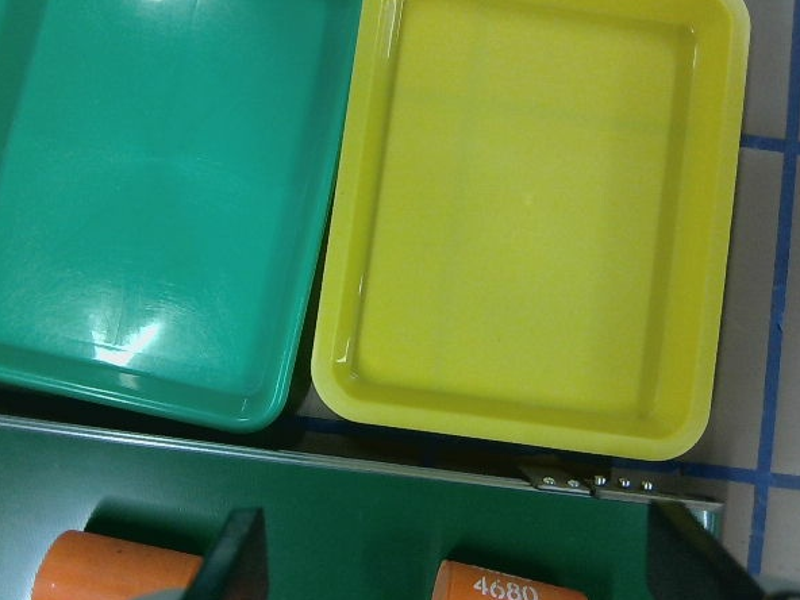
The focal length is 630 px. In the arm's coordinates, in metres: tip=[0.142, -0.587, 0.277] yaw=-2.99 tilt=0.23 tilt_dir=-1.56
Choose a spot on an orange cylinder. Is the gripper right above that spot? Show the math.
Orange cylinder: at (466, 589)
Going straight down, the gripper lands at: (414, 426)
Offset right in the image ~ 0.025 m
Offset up in the image ~ -0.084 m
Image right, in the arm's axes = (cos(yaw), sin(yaw)) = (cos(-2.99), sin(-2.99)) = (-0.989, -0.151)
Image up, in the arm's axes = (-sin(yaw), cos(yaw)) = (0.151, -0.989)
Move = offset right * image right + offset up * image up = 0.025 * (-0.989, -0.151) + (-0.084) * (0.151, -0.989) = (-0.037, 0.079) m
Target = tip + move = (0.142, -0.587) + (-0.037, 0.079) = (0.105, -0.508) m
Distance to move = sqrt((-0.037)**2 + 0.079**2) = 0.087 m
Lined up (within 0.02 m)? 0.087 >= 0.02, so no
